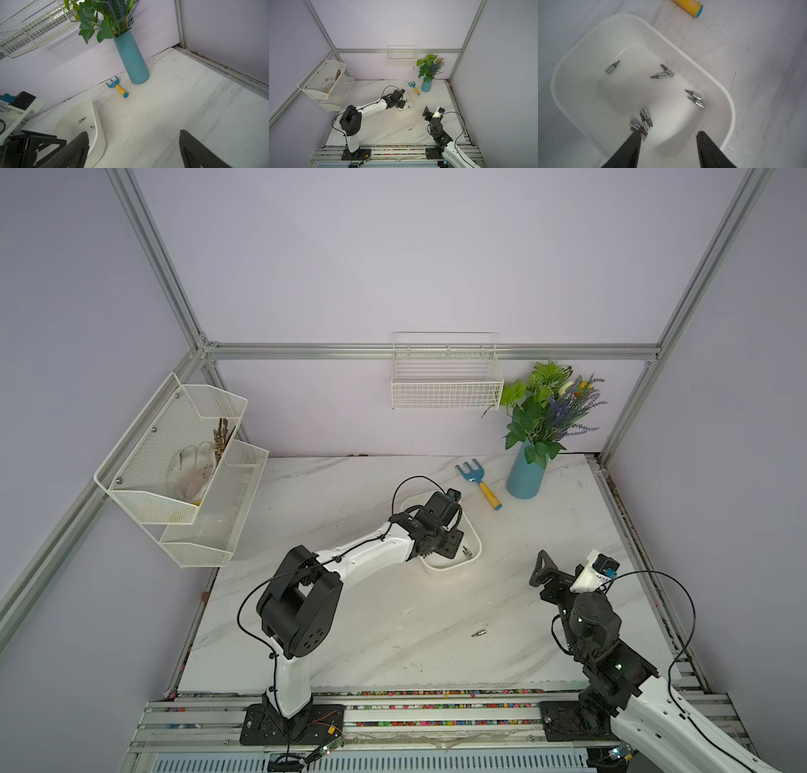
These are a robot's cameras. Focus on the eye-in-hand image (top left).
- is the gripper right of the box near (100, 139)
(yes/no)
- Yes.
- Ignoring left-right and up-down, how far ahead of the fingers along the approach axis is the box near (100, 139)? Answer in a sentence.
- The box near (100, 139) lies ahead of the gripper tips, along the gripper axis, by 10.9 centimeters.
